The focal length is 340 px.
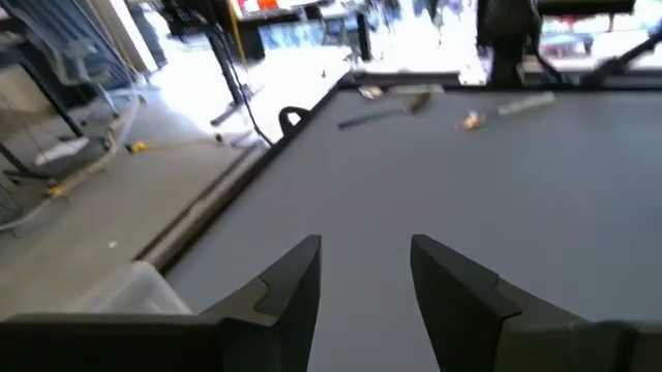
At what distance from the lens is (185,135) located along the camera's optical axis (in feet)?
9.334

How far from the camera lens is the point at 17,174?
261.9cm

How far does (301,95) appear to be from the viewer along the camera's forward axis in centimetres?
298.5

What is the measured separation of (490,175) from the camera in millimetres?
484

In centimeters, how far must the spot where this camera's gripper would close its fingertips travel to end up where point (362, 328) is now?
26.6

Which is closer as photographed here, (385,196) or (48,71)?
(385,196)

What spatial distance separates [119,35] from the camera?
3.853m

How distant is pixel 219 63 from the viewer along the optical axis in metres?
2.873

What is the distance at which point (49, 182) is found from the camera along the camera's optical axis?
2.590 m

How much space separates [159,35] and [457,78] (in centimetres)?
437.3

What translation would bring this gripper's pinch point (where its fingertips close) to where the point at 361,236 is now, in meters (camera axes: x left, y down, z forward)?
(-0.026, 0.043, 0.332)

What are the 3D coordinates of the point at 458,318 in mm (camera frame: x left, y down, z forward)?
(-27, 28, 73)

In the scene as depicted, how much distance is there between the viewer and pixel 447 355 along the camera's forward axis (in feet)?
0.261

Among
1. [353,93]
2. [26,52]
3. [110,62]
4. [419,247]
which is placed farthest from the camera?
[110,62]

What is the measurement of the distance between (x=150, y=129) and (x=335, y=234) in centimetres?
319.4

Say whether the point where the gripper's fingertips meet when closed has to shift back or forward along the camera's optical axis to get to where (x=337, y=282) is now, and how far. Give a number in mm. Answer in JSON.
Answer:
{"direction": "forward", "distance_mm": 284}

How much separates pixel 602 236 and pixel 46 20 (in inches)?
173.29

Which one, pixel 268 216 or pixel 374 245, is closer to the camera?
pixel 374 245

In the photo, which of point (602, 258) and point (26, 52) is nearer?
point (602, 258)

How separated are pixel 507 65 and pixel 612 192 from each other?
1.071ft

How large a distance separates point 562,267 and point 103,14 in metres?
4.836

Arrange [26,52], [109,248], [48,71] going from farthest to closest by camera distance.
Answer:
[48,71], [26,52], [109,248]

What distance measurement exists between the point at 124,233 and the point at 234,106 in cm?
156.2

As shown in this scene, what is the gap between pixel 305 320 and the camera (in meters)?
0.079

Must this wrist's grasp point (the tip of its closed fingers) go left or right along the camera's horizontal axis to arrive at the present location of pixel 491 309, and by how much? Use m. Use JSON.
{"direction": "right", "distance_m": 0.019}

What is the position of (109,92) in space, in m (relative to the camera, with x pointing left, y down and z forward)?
(2.522, -1.085, 3.714)

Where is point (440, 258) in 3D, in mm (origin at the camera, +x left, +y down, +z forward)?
(-27, 18, 85)
